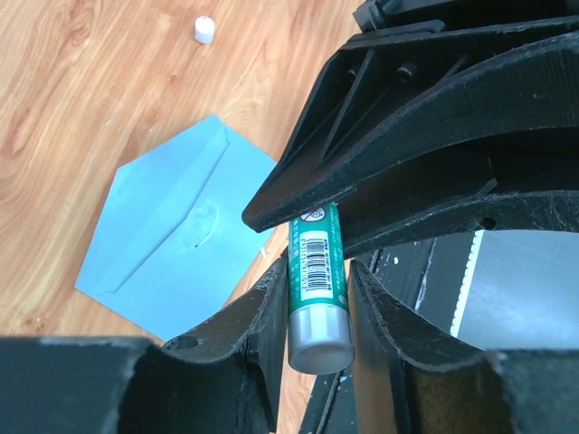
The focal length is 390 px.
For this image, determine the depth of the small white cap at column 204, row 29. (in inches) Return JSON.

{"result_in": 17.0}

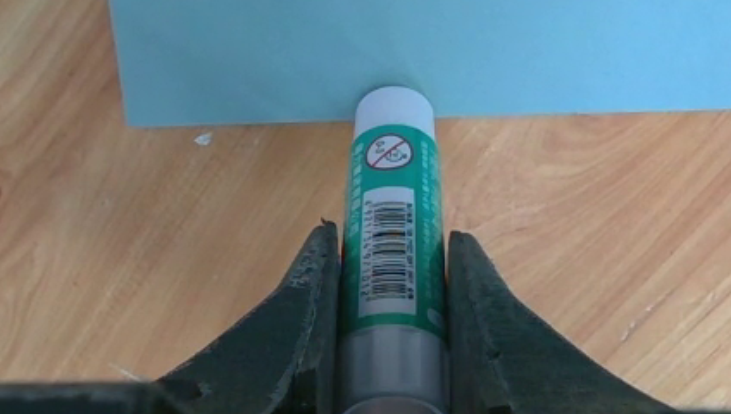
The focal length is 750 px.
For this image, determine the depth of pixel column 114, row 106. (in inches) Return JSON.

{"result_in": 6.6}

